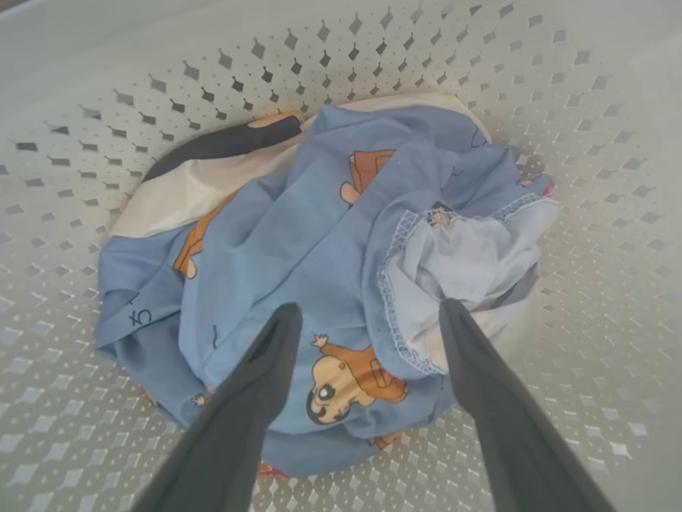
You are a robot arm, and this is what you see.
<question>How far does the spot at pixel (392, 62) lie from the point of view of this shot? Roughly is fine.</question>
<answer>15 cm.</answer>
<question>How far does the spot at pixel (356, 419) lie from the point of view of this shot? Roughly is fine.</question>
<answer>16 cm.</answer>
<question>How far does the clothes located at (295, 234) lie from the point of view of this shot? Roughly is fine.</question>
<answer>14 cm.</answer>
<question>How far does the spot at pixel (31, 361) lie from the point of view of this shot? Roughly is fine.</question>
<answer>16 cm.</answer>
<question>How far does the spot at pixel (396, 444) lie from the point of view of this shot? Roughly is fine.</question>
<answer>21 cm.</answer>
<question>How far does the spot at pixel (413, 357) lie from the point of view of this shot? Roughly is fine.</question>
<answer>14 cm.</answer>
